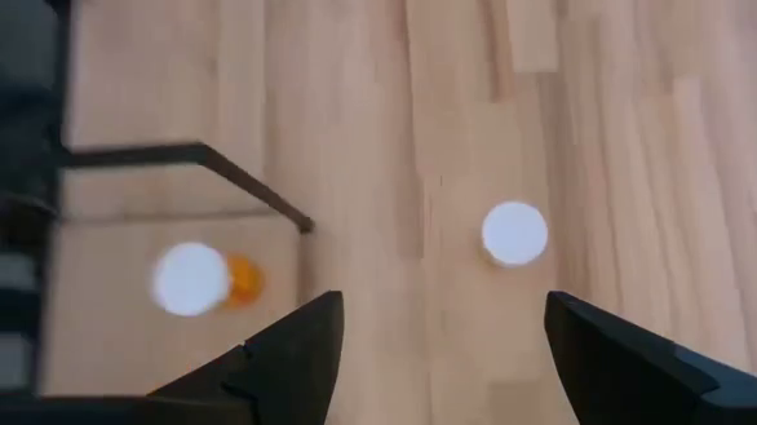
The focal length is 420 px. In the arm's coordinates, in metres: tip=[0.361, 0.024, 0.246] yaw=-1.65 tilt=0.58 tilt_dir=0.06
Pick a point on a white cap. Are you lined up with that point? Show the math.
White cap: at (190, 279)
Going straight down, the gripper lands at: (449, 321)
Gap right in the picture ≈ -0.160 m
Gap up in the picture ≈ 0.022 m
Picture right, in the arm's axes = (cos(yaw), sin(yaw)) = (cos(-1.65), sin(-1.65)) = (-0.079, -0.997)
Picture up, in the arm's axes = (-sin(yaw), cos(yaw)) = (0.997, -0.079)
Move = gap right × picture right + gap up × picture up = -0.160 × (-0.079, -0.997) + 0.022 × (0.997, -0.079) = (0.035, 0.158) m
New position = tip + move = (0.361, 0.024) + (0.035, 0.158) = (0.396, 0.182) m
Distance to move = √(0.035² + 0.158²) = 0.162 m
Lined up (within 0.02 m)? 0.162 ≥ 0.02, so no
